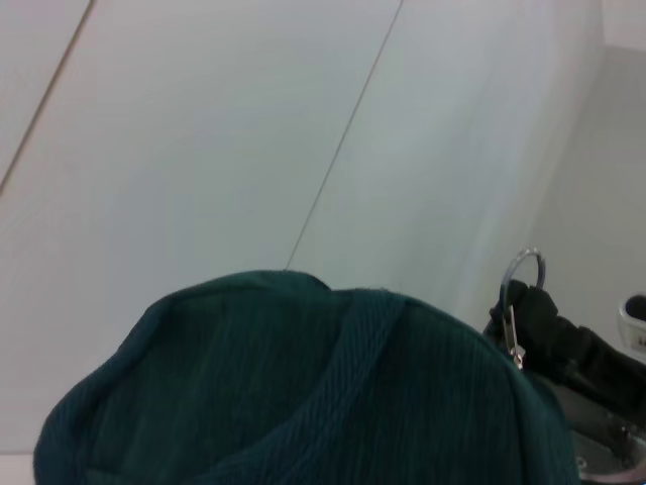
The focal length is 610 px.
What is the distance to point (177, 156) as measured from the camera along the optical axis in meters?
0.540

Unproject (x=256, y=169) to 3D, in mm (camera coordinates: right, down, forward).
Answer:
(-61, -78, 630)

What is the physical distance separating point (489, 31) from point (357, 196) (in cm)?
38.5

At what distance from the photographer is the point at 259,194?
648 millimetres

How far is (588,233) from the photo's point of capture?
1.547 metres

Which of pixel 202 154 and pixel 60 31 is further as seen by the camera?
pixel 202 154

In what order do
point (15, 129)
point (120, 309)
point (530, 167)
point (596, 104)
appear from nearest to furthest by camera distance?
point (15, 129)
point (120, 309)
point (530, 167)
point (596, 104)

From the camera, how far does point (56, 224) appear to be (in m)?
0.467

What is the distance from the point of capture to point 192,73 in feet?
1.714

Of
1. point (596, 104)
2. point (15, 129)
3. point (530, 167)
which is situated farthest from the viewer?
point (596, 104)

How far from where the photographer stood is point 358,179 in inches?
31.51

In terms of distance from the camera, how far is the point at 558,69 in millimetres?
1318

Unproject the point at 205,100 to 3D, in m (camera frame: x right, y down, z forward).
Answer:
(-0.098, -0.128, 0.545)

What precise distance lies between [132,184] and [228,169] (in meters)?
0.111

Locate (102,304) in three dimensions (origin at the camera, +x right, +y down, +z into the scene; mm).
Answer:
(-183, 51, 528)

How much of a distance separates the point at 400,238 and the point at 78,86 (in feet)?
1.981

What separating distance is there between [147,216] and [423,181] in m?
0.531

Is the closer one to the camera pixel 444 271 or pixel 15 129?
pixel 15 129

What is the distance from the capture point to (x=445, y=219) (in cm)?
108.1

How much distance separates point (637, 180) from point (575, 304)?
13.75 inches

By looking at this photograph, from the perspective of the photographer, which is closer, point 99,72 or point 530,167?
point 99,72

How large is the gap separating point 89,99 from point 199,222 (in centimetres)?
16.8

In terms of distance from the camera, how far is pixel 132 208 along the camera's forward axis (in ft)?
1.705
